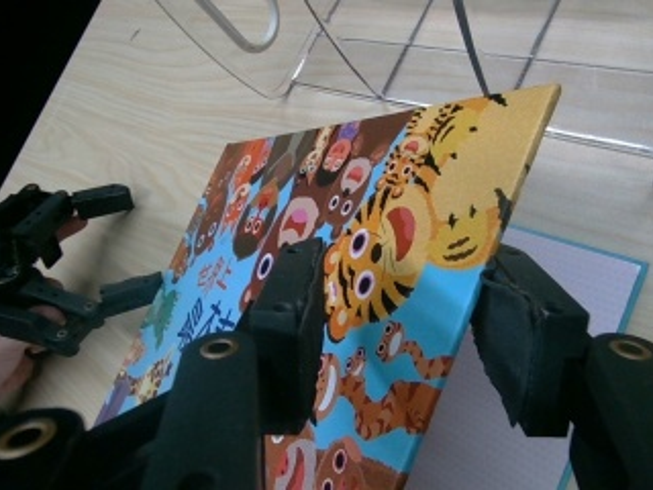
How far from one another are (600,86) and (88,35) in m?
0.539

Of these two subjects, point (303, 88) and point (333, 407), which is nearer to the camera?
point (333, 407)

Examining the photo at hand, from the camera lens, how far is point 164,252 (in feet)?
1.123

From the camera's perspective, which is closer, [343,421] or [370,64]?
[343,421]

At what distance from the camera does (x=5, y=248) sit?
0.300m

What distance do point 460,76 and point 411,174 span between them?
0.166 m

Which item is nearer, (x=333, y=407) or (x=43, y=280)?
(x=333, y=407)

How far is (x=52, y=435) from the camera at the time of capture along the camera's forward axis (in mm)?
57

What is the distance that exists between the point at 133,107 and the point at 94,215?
121 millimetres

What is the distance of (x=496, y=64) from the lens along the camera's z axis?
242mm

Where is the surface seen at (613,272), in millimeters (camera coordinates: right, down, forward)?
(125, 12, 183)

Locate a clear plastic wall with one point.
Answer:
(541, 62)

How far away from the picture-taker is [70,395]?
35.1 centimetres

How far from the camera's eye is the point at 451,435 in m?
0.198

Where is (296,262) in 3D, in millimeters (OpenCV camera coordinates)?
(-6, 4, 92)

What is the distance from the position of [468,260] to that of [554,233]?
0.141 m

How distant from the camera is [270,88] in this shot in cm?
33.4

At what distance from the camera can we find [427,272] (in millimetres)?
93

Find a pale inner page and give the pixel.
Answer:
(582, 297)
